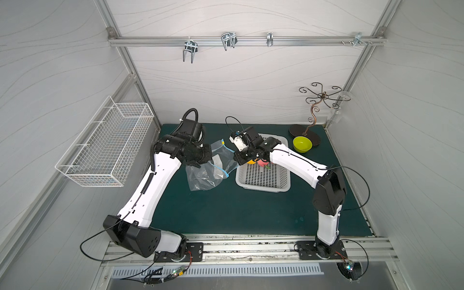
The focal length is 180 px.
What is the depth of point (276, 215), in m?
0.857
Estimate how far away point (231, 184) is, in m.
0.841
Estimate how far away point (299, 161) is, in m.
0.559
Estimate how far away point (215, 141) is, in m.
0.846
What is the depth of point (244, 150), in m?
0.752
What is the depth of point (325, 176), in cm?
52.0
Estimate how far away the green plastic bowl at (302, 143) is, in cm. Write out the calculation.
Real span ≈ 11.7 cm
Endpoints: (295, 136), (309, 150)
Apparent span = √((309 - 295)² + (150 - 136)²) = 20 px
Distance from the camera = focal length · real span / apparent span = 180 · 11.7 / 20 = 105.3 cm
